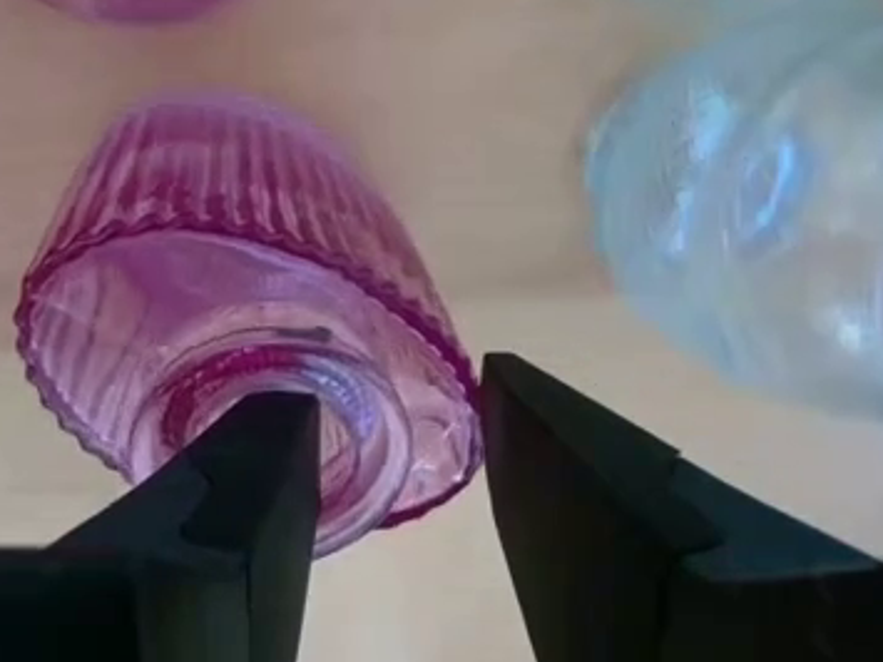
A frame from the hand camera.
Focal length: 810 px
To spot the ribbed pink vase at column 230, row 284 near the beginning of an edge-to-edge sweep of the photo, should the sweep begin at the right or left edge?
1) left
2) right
1
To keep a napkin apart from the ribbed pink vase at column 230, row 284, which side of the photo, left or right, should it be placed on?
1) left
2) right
2
